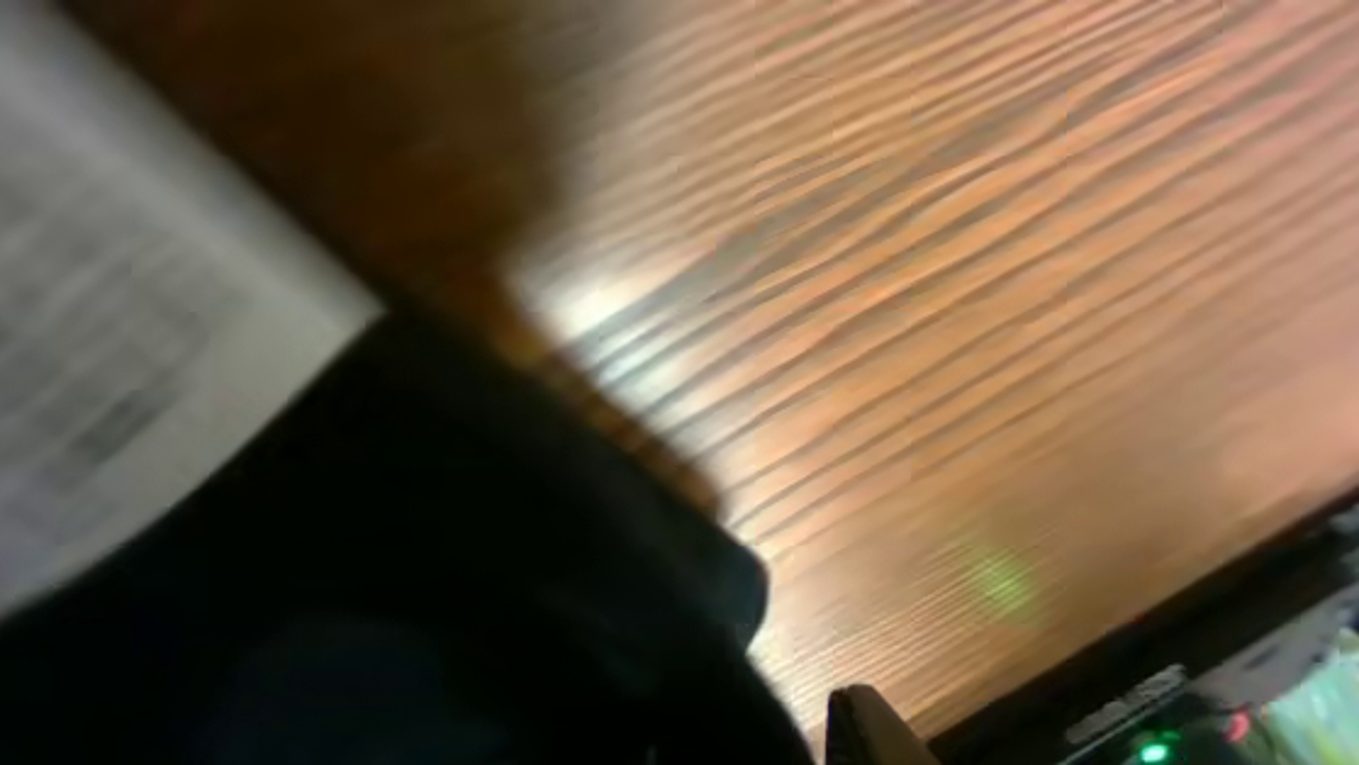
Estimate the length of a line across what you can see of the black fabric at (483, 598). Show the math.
Actual size ≈ 12.1 cm
Edges: (54, 598), (763, 598)
Size in pixels = 763 - 54 = 709 px
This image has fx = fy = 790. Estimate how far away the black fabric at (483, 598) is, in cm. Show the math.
Distance from the camera = focal length × actual size / size in pixels = 790 × 12.1 / 709 = 13.5 cm
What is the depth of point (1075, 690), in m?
0.252
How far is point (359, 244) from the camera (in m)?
0.101
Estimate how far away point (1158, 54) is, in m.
0.139
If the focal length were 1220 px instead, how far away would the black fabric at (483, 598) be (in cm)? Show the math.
Distance from the camera = focal length × actual size / size in pixels = 1220 × 12.1 / 709 = 20.8 cm
